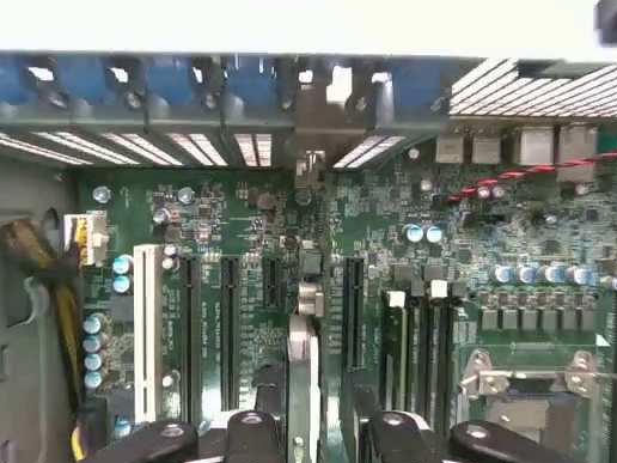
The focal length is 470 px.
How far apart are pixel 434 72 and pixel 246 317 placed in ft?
0.522

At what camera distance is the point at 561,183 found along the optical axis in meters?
0.248

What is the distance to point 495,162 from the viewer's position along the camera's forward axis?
0.228 m

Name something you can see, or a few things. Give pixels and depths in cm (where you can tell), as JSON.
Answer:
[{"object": "gpu", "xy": [301, 394]}, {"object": "motherboard", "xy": [264, 251], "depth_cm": 23.7}]

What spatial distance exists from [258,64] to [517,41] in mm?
56

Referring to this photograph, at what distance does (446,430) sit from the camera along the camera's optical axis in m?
0.245

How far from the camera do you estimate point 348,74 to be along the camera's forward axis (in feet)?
0.424

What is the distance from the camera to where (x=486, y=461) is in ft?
0.306

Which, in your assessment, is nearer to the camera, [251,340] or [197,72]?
[197,72]

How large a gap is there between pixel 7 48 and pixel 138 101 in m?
0.042

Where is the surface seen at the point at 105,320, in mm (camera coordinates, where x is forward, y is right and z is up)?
(230, -102, -44)

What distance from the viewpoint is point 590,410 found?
9.89 inches

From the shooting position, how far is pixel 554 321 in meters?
0.244

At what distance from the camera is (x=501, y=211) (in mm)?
246

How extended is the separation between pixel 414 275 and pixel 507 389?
0.078m

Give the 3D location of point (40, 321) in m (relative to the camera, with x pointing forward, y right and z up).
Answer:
(0.201, -0.119, -0.040)

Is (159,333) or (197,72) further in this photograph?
(159,333)

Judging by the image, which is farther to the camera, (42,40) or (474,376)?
(474,376)
